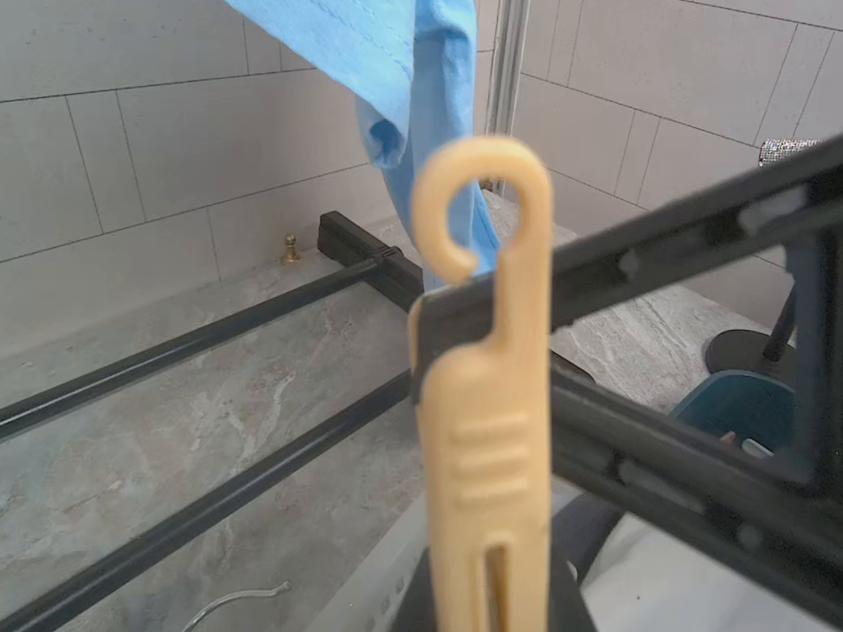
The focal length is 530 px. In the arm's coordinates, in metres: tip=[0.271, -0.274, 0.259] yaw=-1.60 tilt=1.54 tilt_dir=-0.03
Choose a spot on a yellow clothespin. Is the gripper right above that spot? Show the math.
Yellow clothespin: pixel (495, 601)
Where the gripper would land: (492, 557)
Offset right in the picture ~ -0.002 m
Offset up in the picture ~ -0.020 m
Picture right, in the arm's axes = (cos(yaw), sin(yaw)) = (cos(-1.60), sin(-1.60)) = (-0.029, -1.000)
Picture up, in the arm's axes = (-sin(yaw), cos(yaw)) = (1.000, -0.029)
Move = offset right * picture right + offset up * picture up = -0.002 * (-0.029, -1.000) + (-0.020) * (1.000, -0.029) = (-0.020, 0.003) m
New position = tip + move = (0.271, -0.274) + (-0.020, 0.003) = (0.251, -0.271) m
Distance to move = sqrt((-0.020)**2 + 0.003**2) = 0.02022 m
Lined up (within 0.02 m)? 0.02022 >= 0.02, so no
